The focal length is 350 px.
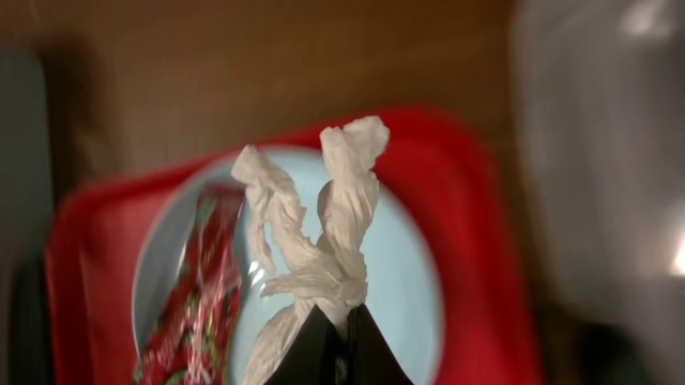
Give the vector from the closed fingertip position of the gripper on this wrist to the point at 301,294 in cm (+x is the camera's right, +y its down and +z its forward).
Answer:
(-1.1, -0.3, 1.2)

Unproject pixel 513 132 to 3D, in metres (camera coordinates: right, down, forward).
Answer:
(0.098, -0.034, 0.195)

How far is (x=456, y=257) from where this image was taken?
7.74 inches

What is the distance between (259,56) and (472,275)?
193 mm

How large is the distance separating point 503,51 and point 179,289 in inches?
9.55

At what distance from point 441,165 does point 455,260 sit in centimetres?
5.5

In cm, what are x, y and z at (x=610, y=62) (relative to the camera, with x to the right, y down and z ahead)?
(14.5, -6.9, 18.4)

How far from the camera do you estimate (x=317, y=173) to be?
0.674 ft

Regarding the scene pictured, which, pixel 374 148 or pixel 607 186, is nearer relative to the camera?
pixel 374 148

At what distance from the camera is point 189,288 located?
0.214m

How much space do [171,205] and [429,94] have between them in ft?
0.561

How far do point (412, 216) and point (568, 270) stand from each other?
86mm

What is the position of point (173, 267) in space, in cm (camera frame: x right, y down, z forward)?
(-10.8, 5.0, 22.5)

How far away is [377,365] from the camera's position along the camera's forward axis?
61 millimetres

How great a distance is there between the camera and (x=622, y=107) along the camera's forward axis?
18.2 cm

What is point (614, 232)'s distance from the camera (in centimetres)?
17.7

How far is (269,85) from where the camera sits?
0.230 meters

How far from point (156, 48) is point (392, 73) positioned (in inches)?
6.78

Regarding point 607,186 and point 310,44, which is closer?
point 607,186

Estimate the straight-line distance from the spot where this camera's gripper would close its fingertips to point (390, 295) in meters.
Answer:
0.109

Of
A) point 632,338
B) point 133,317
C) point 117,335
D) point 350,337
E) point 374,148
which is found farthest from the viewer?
point 117,335

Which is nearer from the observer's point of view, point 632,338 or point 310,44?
point 632,338

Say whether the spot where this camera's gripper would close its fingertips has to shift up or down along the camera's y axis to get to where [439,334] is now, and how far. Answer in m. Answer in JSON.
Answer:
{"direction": "down", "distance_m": 0.039}

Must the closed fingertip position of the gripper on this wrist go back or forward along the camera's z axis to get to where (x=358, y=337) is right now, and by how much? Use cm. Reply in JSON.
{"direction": "back", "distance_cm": 2.3}

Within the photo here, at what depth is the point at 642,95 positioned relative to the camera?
18.0cm

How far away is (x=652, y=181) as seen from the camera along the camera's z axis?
0.177 metres

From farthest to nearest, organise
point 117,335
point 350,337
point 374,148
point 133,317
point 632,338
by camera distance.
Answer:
point 117,335 > point 133,317 > point 632,338 > point 374,148 > point 350,337
